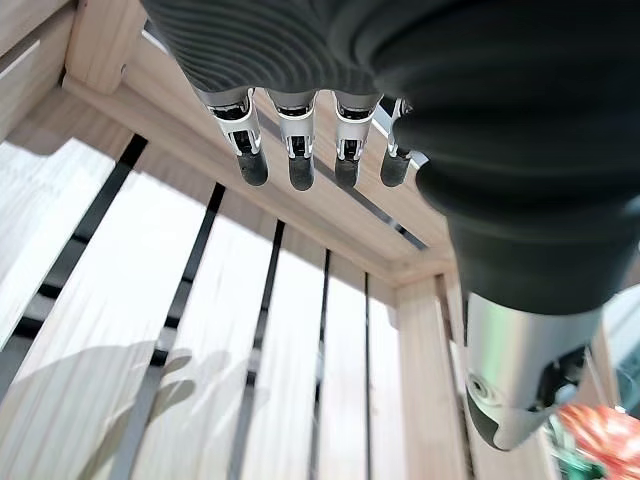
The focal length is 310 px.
Q1. Give me the depth of the spot at pixel <276, 449>.
A1. 278 mm.

Q2. What's the camera's distance to the spot at pixel <245, 218>?
A2. 341 mm.

Q3. How far is the spot at pixel <245, 218> from the spot at pixel <242, 140>?
A3. 212 mm.

Q4. Find the real distance, not the image one, between the spot at pixel <169, 328> and the spot at pixel <234, 321>.
A4. 57 mm.

Q5. Is the gap between the camera and the spot at pixel <626, 452> smaller than 1000 mm?
A5. Yes.

Q6. The spot at pixel <276, 449> to the spot at pixel <52, 182>, how far?
A6. 278 mm.

Q7. What's the distance to the spot at pixel <169, 328> from the camera position?
A7. 250 mm.

Q8. is the spot at pixel <52, 182> behind the spot at pixel <242, 140> depth-wise
A8. Yes.

